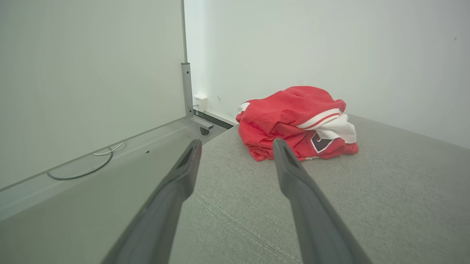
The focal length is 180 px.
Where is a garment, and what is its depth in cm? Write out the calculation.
Location: (297, 116)
Endpoints: (239, 134), (347, 116)
Size in the image = sqrt((347 - 239)**2 + (134 - 116)**2) = 109 px
Actual size ~ 18.3 cm
Distance from the camera = focal length * actual size / size in the image = 180 * 18.3 / 109 = 30.2 cm
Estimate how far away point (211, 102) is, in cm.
111.3
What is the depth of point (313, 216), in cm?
6.2
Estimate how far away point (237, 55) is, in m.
0.883
